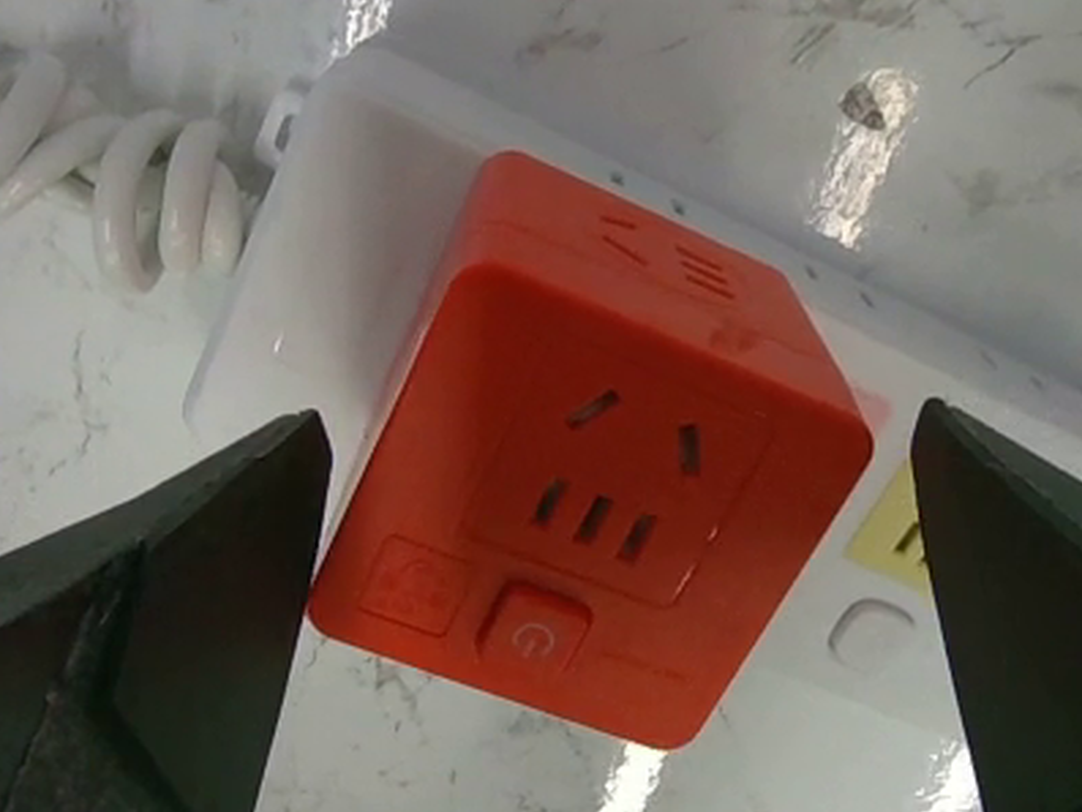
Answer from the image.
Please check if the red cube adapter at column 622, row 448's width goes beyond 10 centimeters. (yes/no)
No
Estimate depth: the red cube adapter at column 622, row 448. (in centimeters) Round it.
Approx. 13 centimeters
